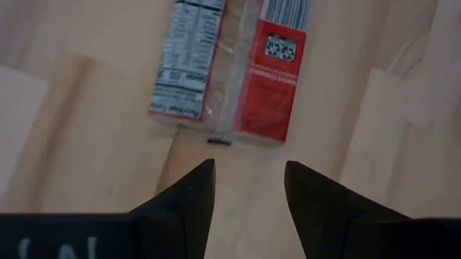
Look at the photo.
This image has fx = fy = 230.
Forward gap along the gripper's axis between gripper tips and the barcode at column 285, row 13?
10.0 cm.
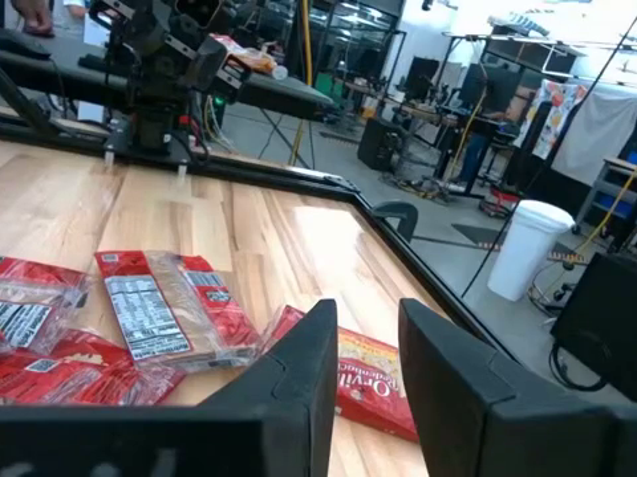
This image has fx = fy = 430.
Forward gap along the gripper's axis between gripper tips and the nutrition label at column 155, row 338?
18.0 cm.
